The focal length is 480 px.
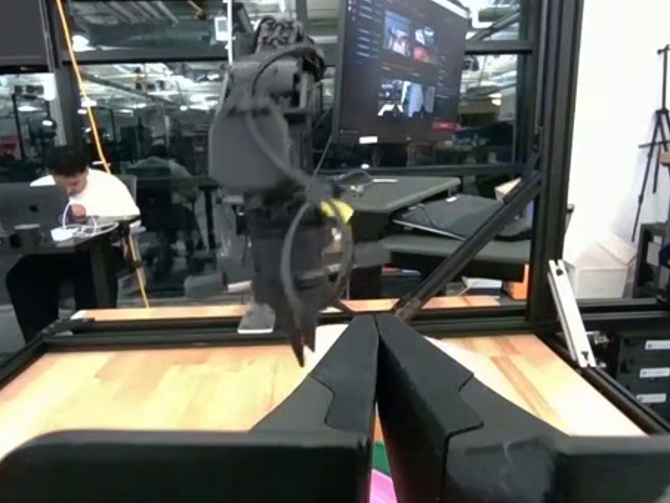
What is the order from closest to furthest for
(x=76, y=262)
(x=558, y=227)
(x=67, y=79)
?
(x=558, y=227), (x=76, y=262), (x=67, y=79)

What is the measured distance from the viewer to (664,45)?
2960 mm

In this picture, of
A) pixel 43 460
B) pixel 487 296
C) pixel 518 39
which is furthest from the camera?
pixel 518 39

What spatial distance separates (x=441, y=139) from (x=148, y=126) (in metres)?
2.573

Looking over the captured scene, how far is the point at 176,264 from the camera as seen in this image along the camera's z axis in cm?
345.9

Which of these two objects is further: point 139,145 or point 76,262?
point 139,145

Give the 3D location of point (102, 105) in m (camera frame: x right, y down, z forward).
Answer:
(-1.594, -1.001, 3.235)

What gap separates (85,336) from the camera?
68.9 centimetres

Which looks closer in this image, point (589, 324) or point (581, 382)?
point (581, 382)

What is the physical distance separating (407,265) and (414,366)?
0.951 m

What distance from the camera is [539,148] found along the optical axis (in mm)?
651

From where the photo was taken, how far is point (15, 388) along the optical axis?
0.569 m

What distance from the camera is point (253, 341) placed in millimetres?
685

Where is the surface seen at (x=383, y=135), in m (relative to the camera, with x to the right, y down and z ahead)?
(0.113, -0.270, 1.115)

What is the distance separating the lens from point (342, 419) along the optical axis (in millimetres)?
60

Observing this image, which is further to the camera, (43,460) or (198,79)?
(198,79)

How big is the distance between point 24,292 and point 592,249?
135.67 inches

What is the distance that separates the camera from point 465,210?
1.215 metres

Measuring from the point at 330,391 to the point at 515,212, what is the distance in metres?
0.669

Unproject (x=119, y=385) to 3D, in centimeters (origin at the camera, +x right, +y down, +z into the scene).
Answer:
(-26.3, 16.3, 57.5)

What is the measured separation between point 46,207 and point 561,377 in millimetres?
2072

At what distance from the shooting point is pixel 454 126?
1431 mm

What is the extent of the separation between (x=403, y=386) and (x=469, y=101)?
12.072 feet
